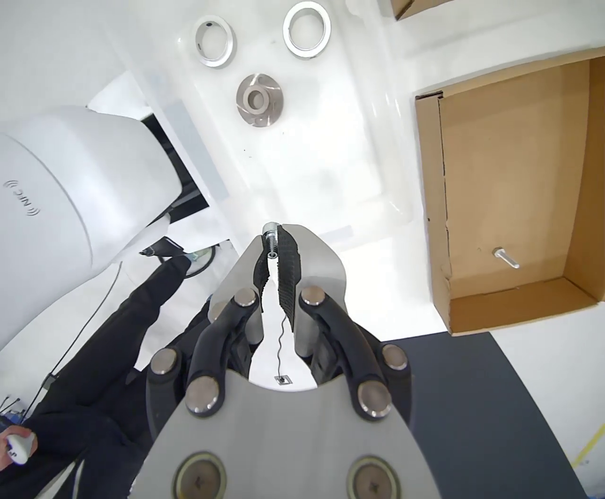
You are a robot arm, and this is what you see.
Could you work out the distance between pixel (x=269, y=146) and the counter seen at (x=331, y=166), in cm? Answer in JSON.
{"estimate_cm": 8.5}
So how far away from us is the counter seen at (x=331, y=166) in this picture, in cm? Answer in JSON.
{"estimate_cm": 29.7}
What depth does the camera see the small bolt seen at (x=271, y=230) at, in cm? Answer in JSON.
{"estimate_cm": 12.8}
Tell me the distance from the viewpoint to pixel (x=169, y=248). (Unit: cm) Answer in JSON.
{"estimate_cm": 87.4}
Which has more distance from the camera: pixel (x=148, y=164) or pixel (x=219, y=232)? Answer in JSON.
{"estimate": "pixel (x=219, y=232)"}
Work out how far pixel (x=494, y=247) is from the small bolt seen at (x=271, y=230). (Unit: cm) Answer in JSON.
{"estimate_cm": 35.9}
